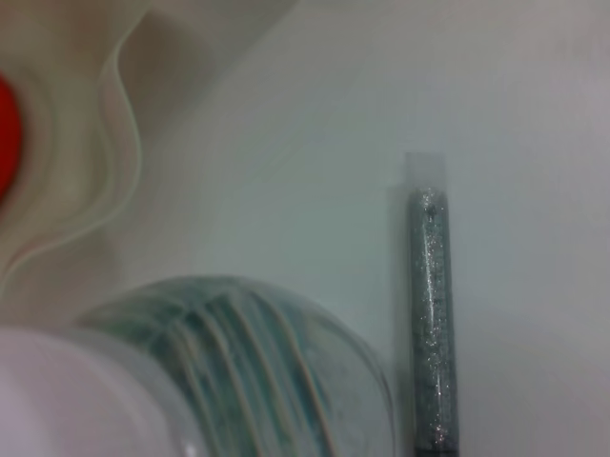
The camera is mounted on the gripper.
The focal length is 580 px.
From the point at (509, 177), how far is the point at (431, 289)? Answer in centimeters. 5.0 centimeters
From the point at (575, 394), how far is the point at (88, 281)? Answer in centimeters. 17.9 centimeters
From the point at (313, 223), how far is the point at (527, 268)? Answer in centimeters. 7.7 centimeters
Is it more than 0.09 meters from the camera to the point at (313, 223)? yes
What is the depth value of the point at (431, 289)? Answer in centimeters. 20.4 centimeters
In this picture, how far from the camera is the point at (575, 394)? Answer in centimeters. 18.9 centimeters
